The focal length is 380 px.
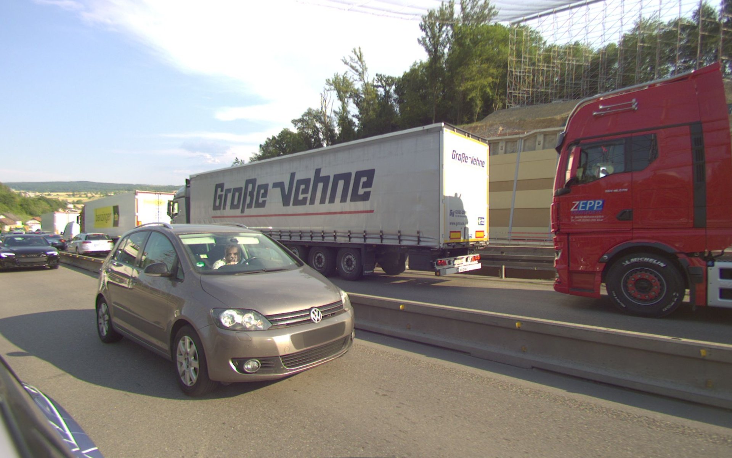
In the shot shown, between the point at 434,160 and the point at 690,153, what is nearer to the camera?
the point at 690,153

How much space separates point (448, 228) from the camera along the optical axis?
9.01 meters

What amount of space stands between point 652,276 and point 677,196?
1271mm

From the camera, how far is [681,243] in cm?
590

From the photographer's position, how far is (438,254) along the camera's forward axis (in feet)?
31.3

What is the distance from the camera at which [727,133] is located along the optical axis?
5.59m

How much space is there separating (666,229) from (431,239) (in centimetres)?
446

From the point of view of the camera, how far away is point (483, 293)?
28.4 ft

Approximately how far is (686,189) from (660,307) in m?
1.81

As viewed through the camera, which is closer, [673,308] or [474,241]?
[673,308]

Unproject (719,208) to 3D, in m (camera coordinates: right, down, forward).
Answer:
(5.33, -0.27, 5.64)

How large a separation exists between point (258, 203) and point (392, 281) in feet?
19.9

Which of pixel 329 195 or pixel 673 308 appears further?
pixel 329 195

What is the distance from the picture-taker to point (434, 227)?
9110 millimetres

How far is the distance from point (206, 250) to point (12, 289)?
8303mm

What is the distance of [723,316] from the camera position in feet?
19.7

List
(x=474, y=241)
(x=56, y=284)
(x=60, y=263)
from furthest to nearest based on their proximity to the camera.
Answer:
(x=60, y=263), (x=56, y=284), (x=474, y=241)

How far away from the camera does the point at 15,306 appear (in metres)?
7.80

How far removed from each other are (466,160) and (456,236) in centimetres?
192

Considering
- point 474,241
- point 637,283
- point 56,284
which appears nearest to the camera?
point 637,283

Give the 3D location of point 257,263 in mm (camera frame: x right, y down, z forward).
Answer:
(-1443, 484, 5337)

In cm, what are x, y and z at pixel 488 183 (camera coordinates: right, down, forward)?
(364, -123, 1075)

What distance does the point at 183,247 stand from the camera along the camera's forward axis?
587 centimetres
